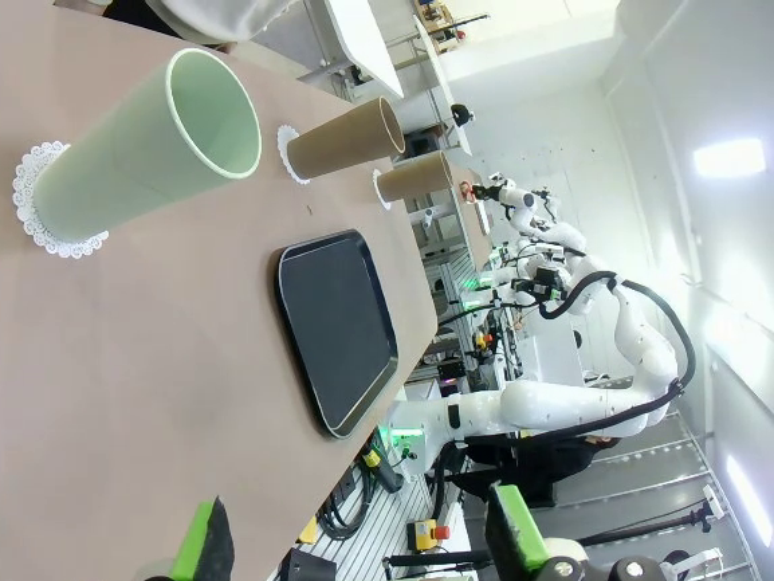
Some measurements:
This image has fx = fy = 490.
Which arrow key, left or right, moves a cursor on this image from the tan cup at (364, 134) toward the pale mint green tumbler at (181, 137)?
Left
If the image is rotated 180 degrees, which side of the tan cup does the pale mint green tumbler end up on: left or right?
Right
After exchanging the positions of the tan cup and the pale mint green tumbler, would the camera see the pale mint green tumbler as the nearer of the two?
No
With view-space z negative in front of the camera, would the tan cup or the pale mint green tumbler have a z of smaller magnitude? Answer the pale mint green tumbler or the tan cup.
The pale mint green tumbler
